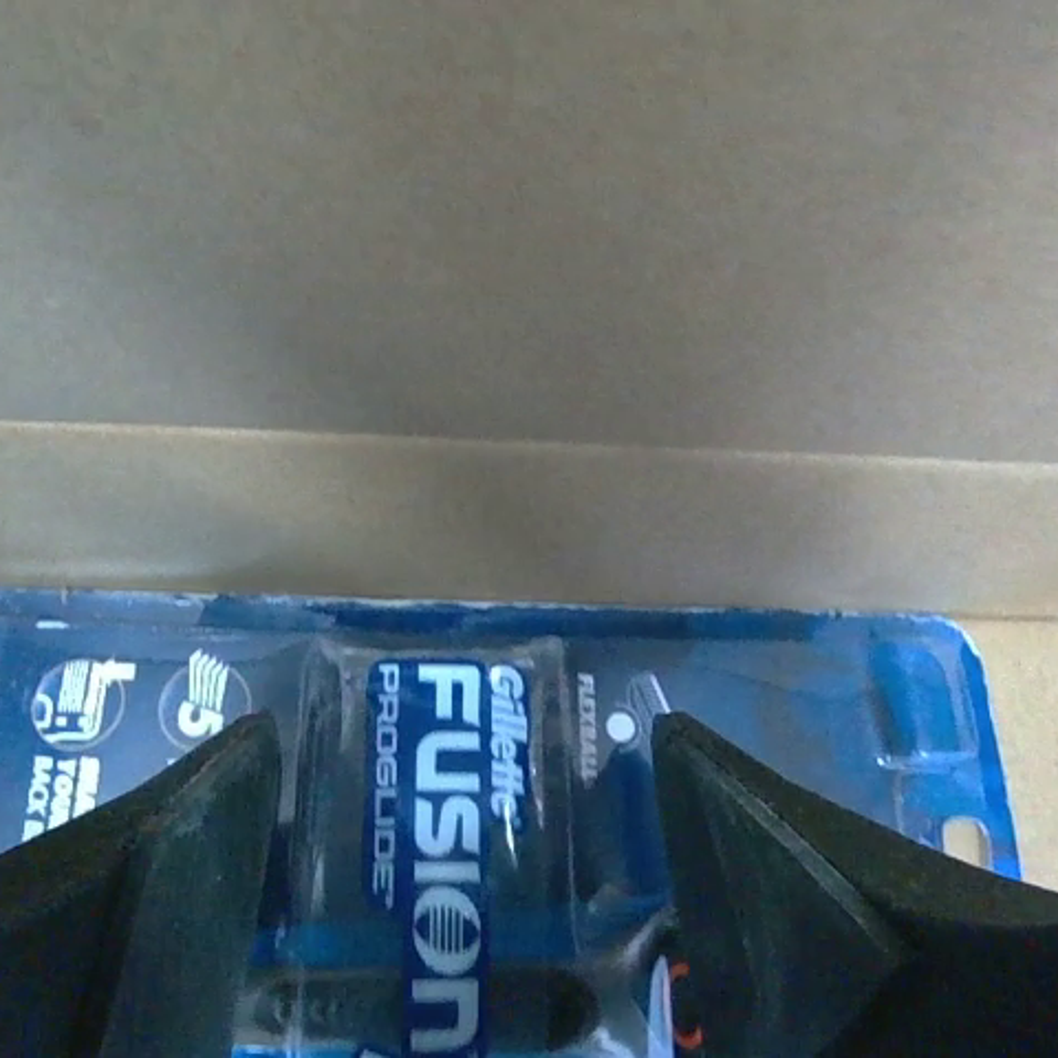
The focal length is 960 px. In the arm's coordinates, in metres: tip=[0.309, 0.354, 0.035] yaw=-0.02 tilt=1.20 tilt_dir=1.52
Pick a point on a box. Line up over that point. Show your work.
Box: pixel (737, 303)
Where the gripper would land: (466, 711)
Error right in the image ≈ 0.021 m
Error up in the image ≈ 0.023 m
Image right, in the arm's axes = (cos(yaw), sin(yaw)) = (cos(-0.02), sin(-0.02)) = (1.000, -0.020)
Image up, in the arm's axes = (-sin(yaw), cos(yaw)) = (0.020, 1.000)
Move = error right × image right + error up × image up = 0.021 × (1.000, -0.020) + 0.023 × (0.020, 1.000) = (0.021, 0.023) m
New position = tip + move = (0.309, 0.354) + (0.021, 0.023) = (0.330, 0.377) m
Length of the move = √(0.021² + 0.023²) = 0.031 m
Lined up before moving (within 0.02 m)? 0.031 ≥ 0.02, so no
